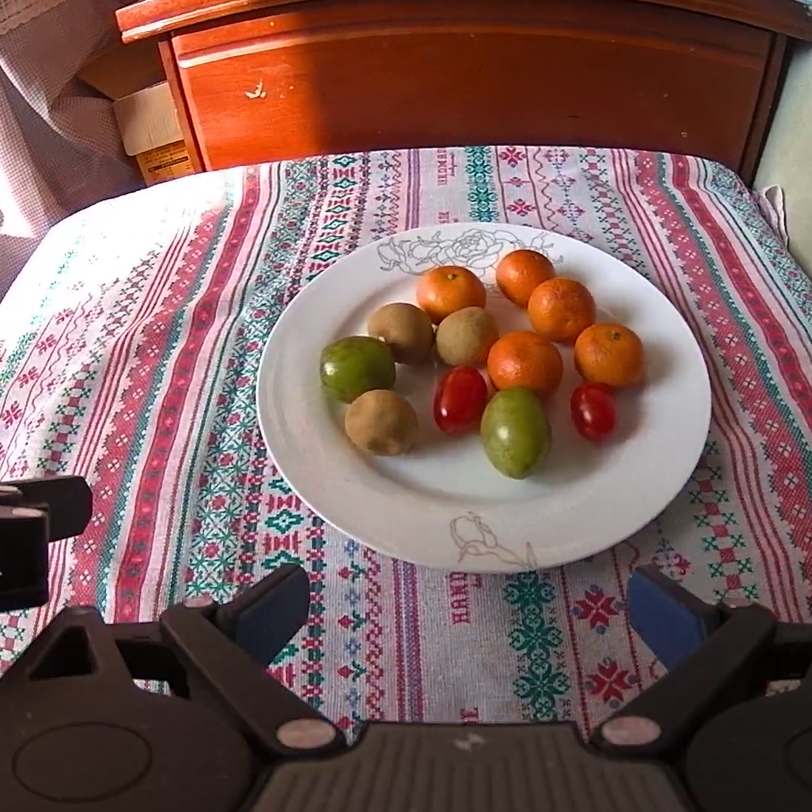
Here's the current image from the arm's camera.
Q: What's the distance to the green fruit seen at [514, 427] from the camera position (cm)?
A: It's roughly 20.5 centimeters from the lens.
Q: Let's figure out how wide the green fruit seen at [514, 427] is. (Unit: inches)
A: I'd put it at 1.0 inches.
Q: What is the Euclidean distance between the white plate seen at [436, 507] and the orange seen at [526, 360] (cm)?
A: Roughly 7.0 centimeters in a straight line.
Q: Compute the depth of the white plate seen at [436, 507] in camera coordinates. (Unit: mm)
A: About 208 millimeters from the camera.
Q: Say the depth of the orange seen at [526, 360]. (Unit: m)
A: Close to 0.223 meters.
